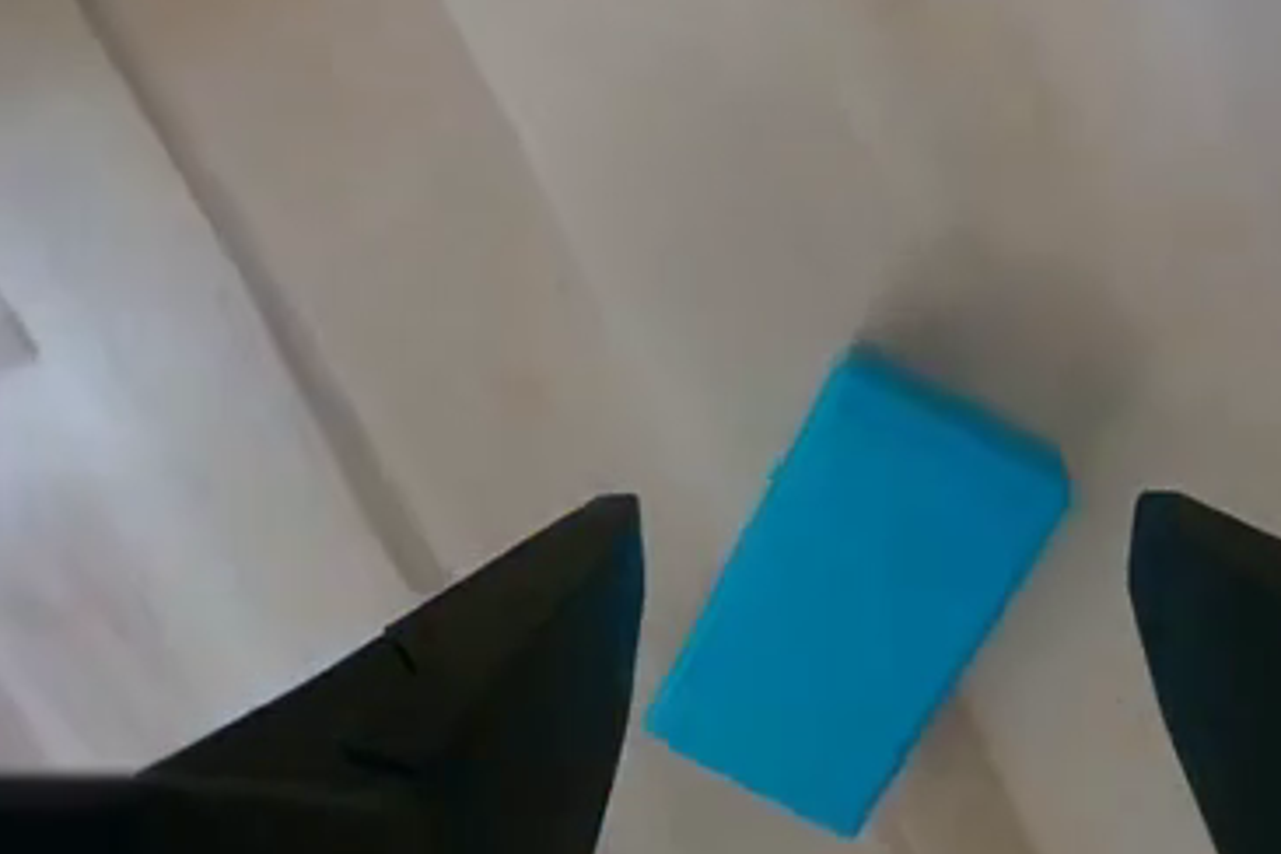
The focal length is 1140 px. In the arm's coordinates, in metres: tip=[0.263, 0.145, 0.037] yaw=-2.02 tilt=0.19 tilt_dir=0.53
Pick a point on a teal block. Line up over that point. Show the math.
Teal block: pixel (862, 586)
Where the gripper would land: (915, 428)
Offset right in the picture: about -0.007 m
Offset up in the picture: about -0.021 m
Picture right, in the arm's axes = (cos(yaw), sin(yaw)) = (cos(-2.02), sin(-2.02)) = (-0.434, -0.901)
Picture up, in the arm's axes = (-sin(yaw), cos(yaw)) = (0.901, -0.434)
Move = offset right * picture right + offset up * picture up = -0.007 * (-0.434, -0.901) + (-0.021) * (0.901, -0.434) = (-0.016, 0.015) m
Target = tip + move = (0.263, 0.145) + (-0.016, 0.015) = (0.247, 0.160) m
Length of the move = sqrt((-0.016)^2 + 0.015^2) = 0.022 m
Lined up already (within 0.02 m)? 0.022 >= 0.02, so no
